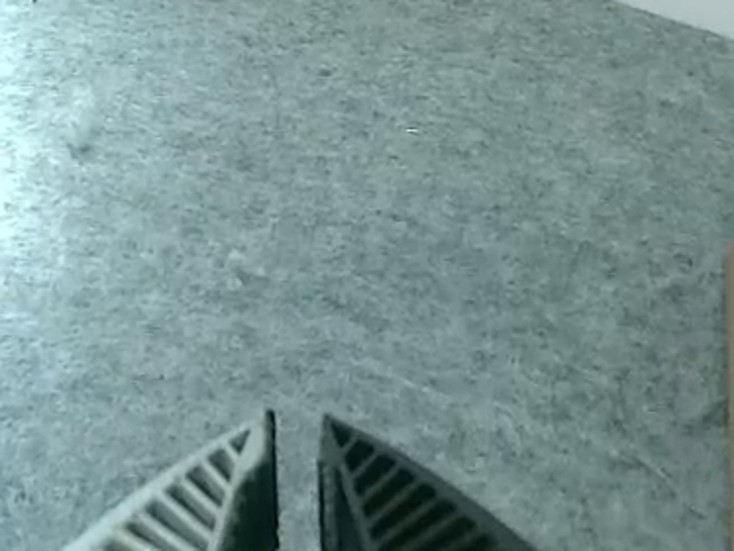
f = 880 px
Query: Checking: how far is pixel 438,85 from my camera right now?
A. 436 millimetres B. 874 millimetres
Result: A.
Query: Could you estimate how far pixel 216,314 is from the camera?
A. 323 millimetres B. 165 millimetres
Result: A.
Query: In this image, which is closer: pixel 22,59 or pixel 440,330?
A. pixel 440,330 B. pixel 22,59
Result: A.
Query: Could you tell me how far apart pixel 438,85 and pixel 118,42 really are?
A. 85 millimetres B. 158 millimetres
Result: B.
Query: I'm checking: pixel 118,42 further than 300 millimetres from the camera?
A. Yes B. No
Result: A.
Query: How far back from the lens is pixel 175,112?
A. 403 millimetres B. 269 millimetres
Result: A.
